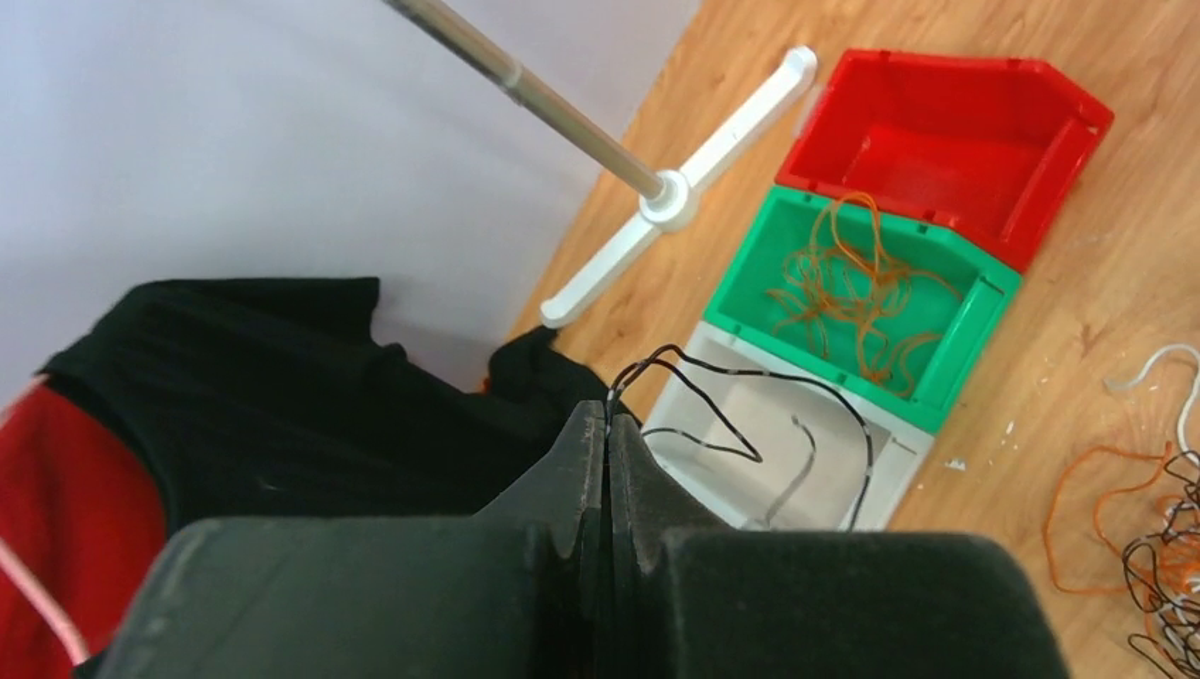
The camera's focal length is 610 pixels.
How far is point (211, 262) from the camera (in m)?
0.505
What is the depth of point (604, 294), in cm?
66.3
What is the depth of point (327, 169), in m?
0.530
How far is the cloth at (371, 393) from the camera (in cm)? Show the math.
Actual span ≈ 40.7 cm
Opposite edges: (88, 412), (598, 378)
Span in the image = √((598 − 88)² + (412 − 378)²) = 511 px
Distance = focal length × actual span / span in the image = 610 × 40.7 / 511 = 48.6 cm
